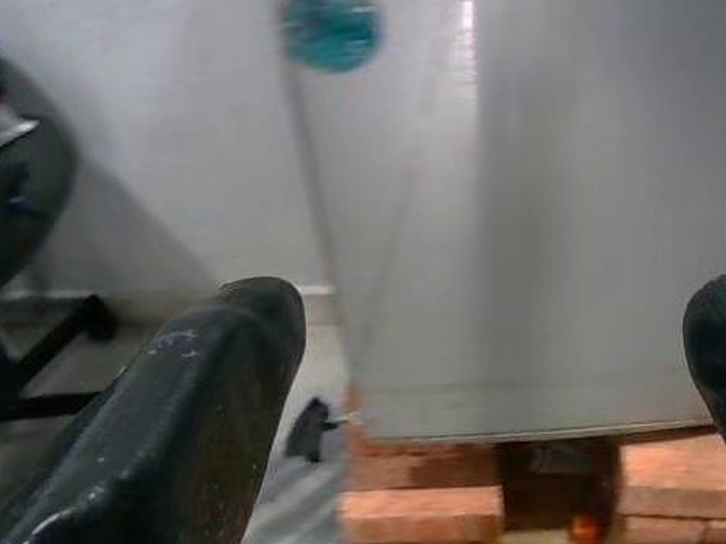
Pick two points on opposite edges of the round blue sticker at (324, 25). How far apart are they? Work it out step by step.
True size ≈ 7.0 cm
Edges: (285, 25), (380, 25)
Apparent size = 380 - 285 = 95 px
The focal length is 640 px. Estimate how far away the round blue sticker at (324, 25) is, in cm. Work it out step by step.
Depth = focal length · true size / apparent size = 640 · 7.0 / 95 = 47.2 cm
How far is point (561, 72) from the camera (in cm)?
49.2
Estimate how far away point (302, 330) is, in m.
0.10
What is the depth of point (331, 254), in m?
0.59
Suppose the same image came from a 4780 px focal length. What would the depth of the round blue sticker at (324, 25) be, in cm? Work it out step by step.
Depth = focal length · true size / apparent size = 4780 · 7.0 / 95 = 352.2 cm
